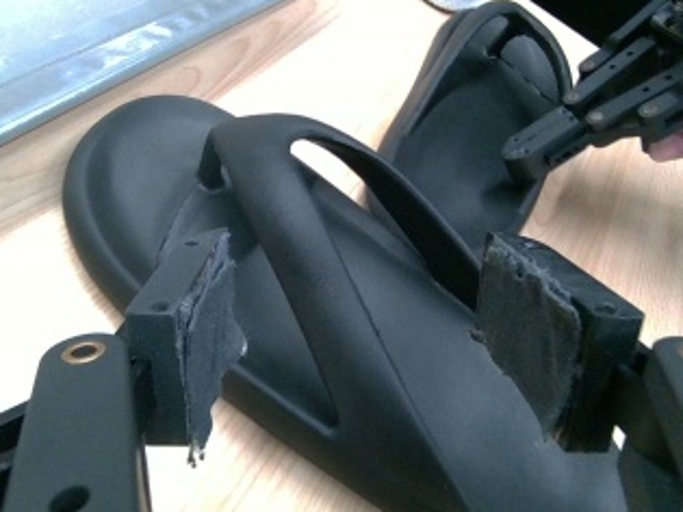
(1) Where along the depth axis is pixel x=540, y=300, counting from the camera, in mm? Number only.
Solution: 86
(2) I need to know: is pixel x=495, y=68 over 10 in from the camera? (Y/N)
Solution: Y
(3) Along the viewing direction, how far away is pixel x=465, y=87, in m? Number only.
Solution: 0.322
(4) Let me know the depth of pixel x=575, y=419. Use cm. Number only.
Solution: 8.0
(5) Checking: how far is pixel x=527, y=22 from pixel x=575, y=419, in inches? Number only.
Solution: 12.5
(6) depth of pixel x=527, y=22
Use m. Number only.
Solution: 0.323
